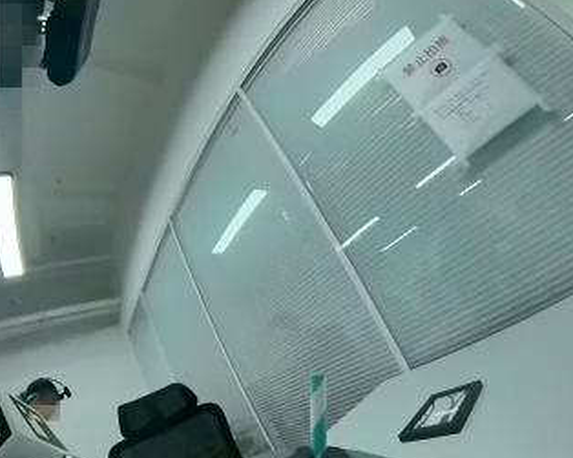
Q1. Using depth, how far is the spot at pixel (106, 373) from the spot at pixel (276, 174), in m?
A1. Around 3.131 meters, point to point.

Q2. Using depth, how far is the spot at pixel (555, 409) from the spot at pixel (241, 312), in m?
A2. Around 1.452 meters, point to point.

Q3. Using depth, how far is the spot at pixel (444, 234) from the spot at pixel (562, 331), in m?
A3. Around 0.487 meters, point to point.

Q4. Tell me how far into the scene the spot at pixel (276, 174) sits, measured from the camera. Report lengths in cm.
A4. 132.5 centimeters, roughly.

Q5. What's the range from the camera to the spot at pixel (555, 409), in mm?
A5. 178 millimeters from the camera.

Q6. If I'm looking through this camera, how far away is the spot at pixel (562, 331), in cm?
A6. Its depth is about 34.6 centimeters.

